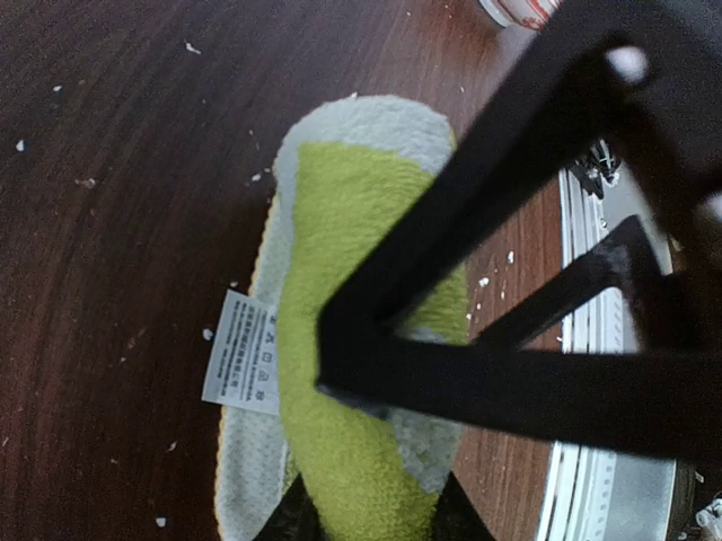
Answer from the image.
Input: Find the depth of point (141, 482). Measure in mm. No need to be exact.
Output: I'd estimate 76 millimeters.
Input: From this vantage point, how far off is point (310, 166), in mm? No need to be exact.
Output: Roughly 79 millimeters.
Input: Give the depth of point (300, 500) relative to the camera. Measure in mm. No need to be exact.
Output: Estimated at 71 millimeters.
